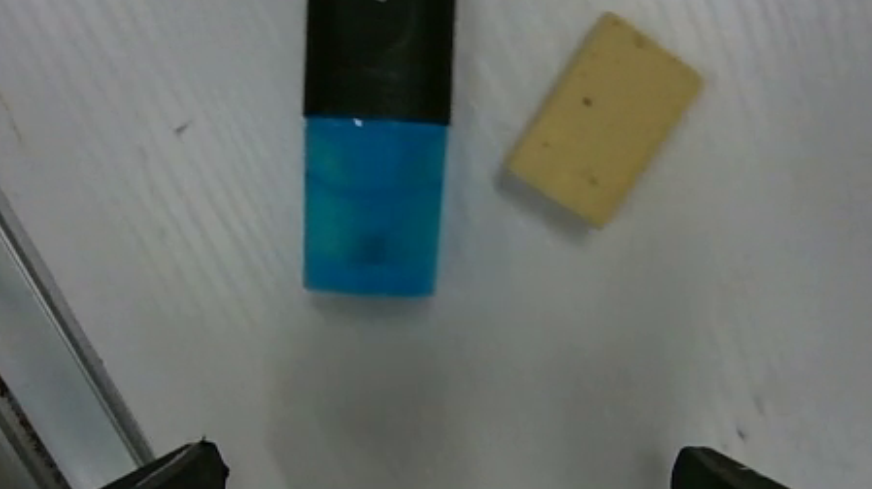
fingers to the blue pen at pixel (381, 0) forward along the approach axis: 4.5 centimetres
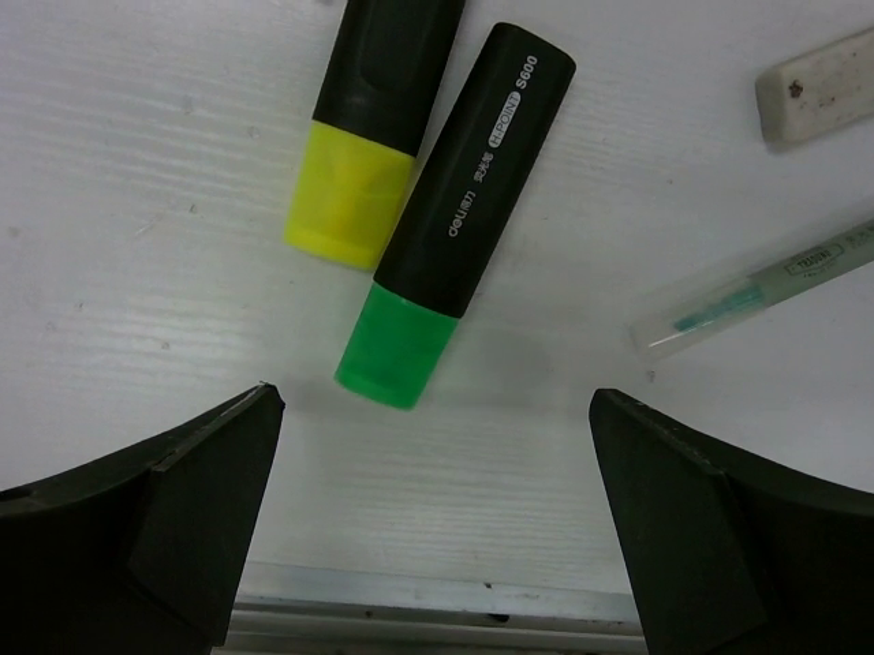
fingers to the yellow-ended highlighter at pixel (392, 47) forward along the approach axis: 4.8 centimetres
